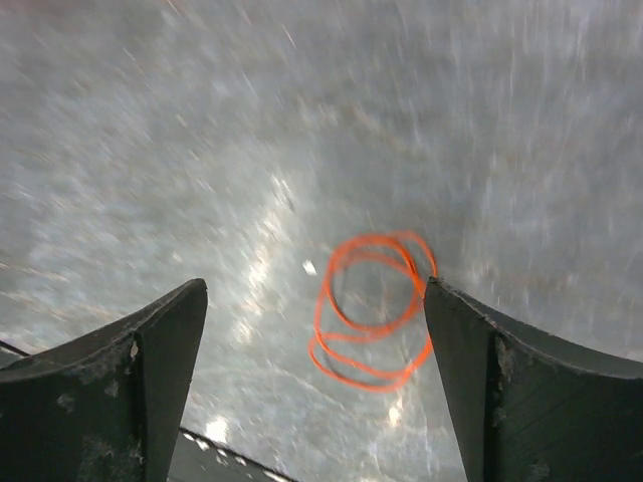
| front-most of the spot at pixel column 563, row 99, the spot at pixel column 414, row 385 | The spot at pixel column 563, row 99. |
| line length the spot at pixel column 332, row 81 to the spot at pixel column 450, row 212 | 0.110 metres. |
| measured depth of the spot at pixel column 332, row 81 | 0.246 metres. |
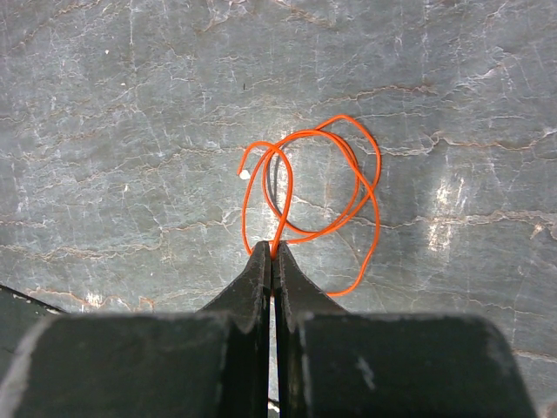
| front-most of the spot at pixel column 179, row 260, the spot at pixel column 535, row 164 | The spot at pixel column 535, row 164. |
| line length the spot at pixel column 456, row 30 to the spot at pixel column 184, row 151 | 0.168 metres. |
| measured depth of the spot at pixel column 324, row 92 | 0.188 metres. |
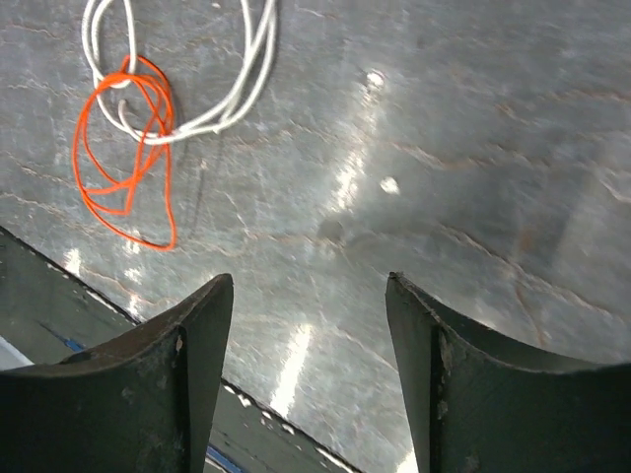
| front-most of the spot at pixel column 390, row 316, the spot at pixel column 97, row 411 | The spot at pixel column 97, row 411. |
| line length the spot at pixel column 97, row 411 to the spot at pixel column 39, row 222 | 0.287 metres. |
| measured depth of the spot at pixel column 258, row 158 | 0.182 metres. |
